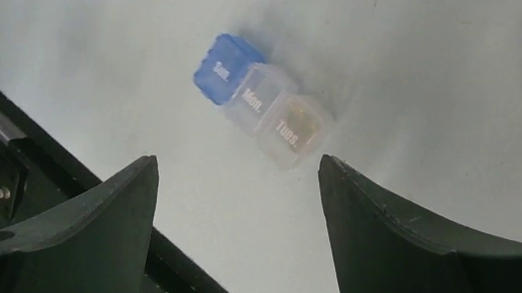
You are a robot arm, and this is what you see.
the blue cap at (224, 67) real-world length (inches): 1.6
